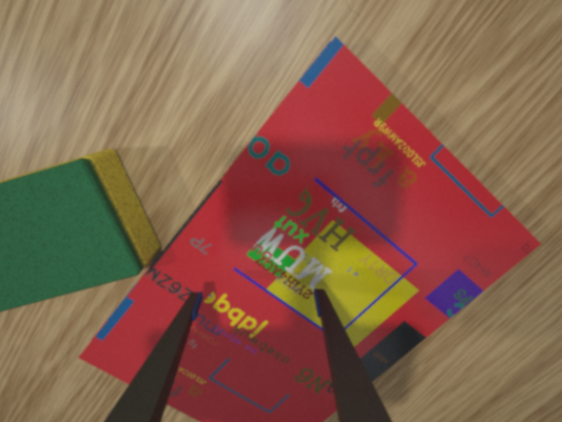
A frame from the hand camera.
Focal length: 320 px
Operator: Along the direction of approach, how far does the book at (301, 230) lie ahead of the tips? Tell me briefly.
Robot: Roughly 2.2 centimetres ahead of the tips.
Operator: how much further does the gripper need to advance to be level with the sponge at (61, 231)
Tell me briefly.
Robot: I'd say 0.8 centimetres.
Operator: Give the along-axis distance from the fingertip plane to the spot at pixel (289, 314). Tell me briefly.
Robot: Still 2.0 centimetres.
Operator: I need to know which of the spot at pixel (449, 404) and the spot at pixel (253, 23) is closer to the gripper fingertips. Tell me briefly.
Robot: Closest is the spot at pixel (253, 23).
Operator: Is the arm lined up on the sponge at (61, 231), give or take 3.8 centimetres? Yes or no?
Robot: no
Operator: How far should the hand move laterally to line up with the book at (301, 230)? Tell me briefly.
Robot: Just about 2.2 centimetres right.
